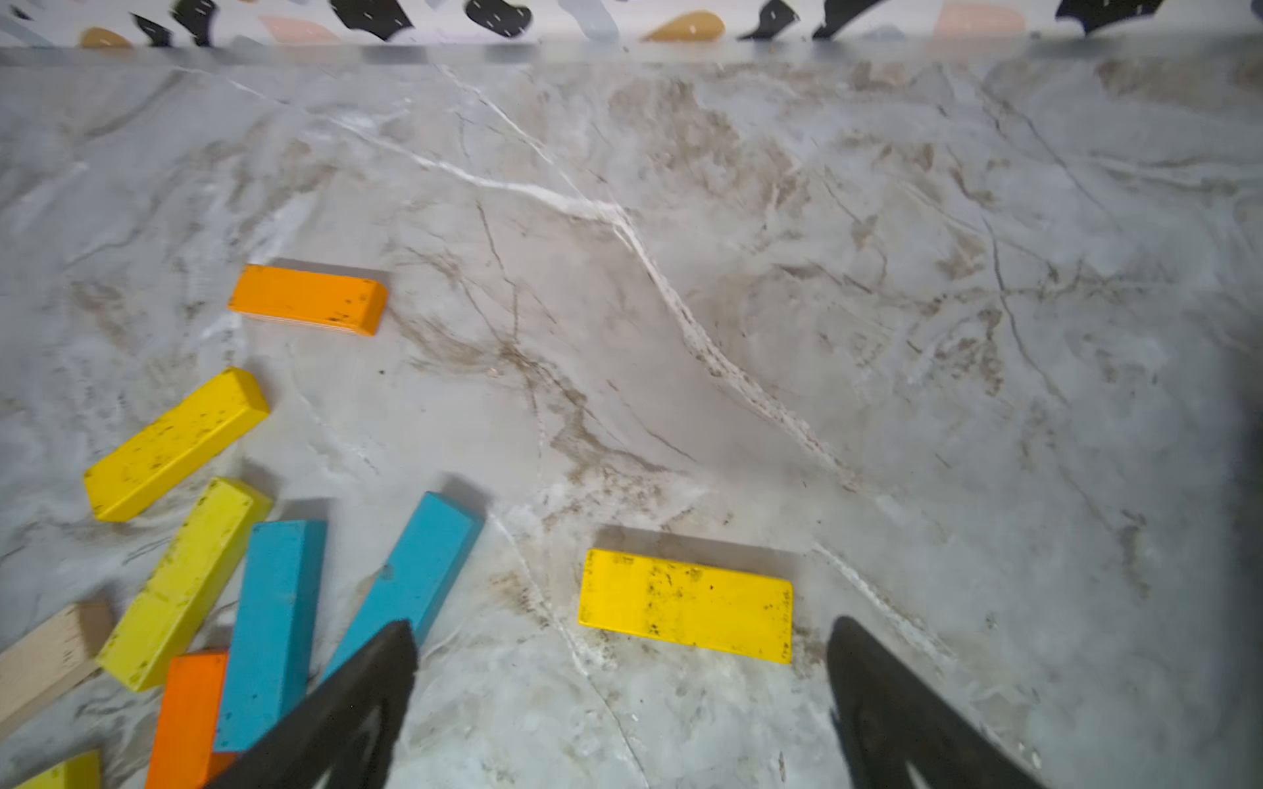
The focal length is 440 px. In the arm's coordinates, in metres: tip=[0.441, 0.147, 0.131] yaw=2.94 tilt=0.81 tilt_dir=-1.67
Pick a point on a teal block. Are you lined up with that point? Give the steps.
Teal block: at (270, 653)
Going straight down, the gripper lands at: (650, 602)
Offset right in the image ≈ -0.177 m
Offset up in the image ≈ -0.023 m
Image right, in the arm's axes = (cos(yaw), sin(yaw)) = (cos(2.94), sin(2.94)) = (-0.980, 0.200)
Image up, in the arm's axes = (-sin(yaw), cos(yaw)) = (-0.200, -0.980)
Move = offset right × image right + offset up × image up = -0.177 × (-0.980, 0.200) + (-0.023) × (-0.200, -0.980) = (0.178, -0.013) m
Target = tip + move = (0.441, 0.147) + (0.178, -0.013) = (0.619, 0.134) m
Length of the move = √(0.178² + (-0.013)²) = 0.178 m
Lined up (within 0.02 m)? 0.178 ≥ 0.02, so no
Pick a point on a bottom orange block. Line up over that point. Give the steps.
Bottom orange block: at (199, 694)
Going straight down, the gripper lands at: (650, 602)
Offset right in the image ≈ -0.208 m
Offset up in the image ≈ -0.040 m
Image right, in the arm's axes = (cos(yaw), sin(yaw)) = (cos(2.94), sin(2.94)) = (-0.980, 0.200)
Image up, in the arm's axes = (-sin(yaw), cos(yaw)) = (-0.200, -0.980)
Move = offset right × image right + offset up × image up = -0.208 × (-0.980, 0.200) + (-0.040) × (-0.200, -0.980) = (0.212, -0.002) m
Target = tip + move = (0.441, 0.147) + (0.212, -0.002) = (0.653, 0.145) m
Length of the move = √(0.212² + (-0.002)²) = 0.212 m
Lined up already (within 0.02 m)? 0.212 ≥ 0.02, so no
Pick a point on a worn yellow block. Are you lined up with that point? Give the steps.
Worn yellow block: at (151, 636)
Going straight down, the gripper lands at: (650, 602)
Offset right in the image ≈ -0.240 m
Offset up in the image ≈ -0.018 m
Image right, in the arm's axes = (cos(yaw), sin(yaw)) = (cos(2.94), sin(2.94)) = (-0.980, 0.200)
Image up, in the arm's axes = (-sin(yaw), cos(yaw)) = (-0.200, -0.980)
Move = offset right × image right + offset up × image up = -0.240 × (-0.980, 0.200) + (-0.018) × (-0.200, -0.980) = (0.239, -0.030) m
Target = tip + move = (0.441, 0.147) + (0.239, -0.030) = (0.680, 0.117) m
Length of the move = √(0.239² + (-0.030)²) = 0.241 m
Lined up (within 0.02 m)? 0.241 ≥ 0.02, so no
